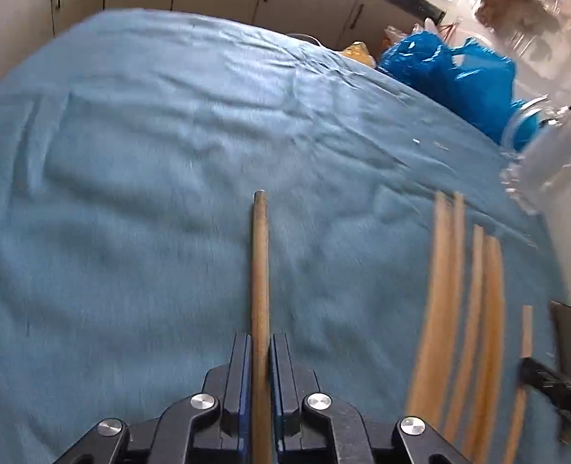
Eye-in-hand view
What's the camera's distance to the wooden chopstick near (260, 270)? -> around 139 millimeters
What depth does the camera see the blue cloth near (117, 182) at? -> around 144 millimeters
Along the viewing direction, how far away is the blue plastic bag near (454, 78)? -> around 482 millimeters
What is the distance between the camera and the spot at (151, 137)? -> around 169 millimeters
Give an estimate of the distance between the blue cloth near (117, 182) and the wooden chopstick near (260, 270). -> around 92 millimeters
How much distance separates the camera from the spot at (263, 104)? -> around 220 millimeters
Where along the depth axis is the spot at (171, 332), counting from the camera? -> around 114 millimeters
